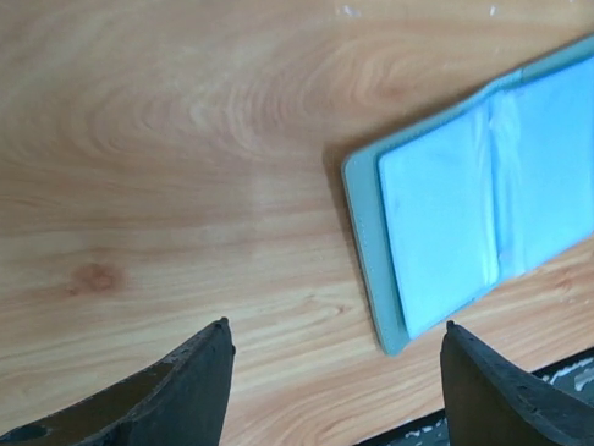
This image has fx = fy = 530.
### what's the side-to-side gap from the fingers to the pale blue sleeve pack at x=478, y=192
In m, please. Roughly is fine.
Approximately 0.06 m to the right.

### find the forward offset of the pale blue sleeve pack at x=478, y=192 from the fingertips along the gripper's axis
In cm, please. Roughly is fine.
10 cm more.

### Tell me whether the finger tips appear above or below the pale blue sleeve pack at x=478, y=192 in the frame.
In the frame, the finger tips are below the pale blue sleeve pack at x=478, y=192.

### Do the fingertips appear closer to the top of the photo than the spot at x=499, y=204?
No.

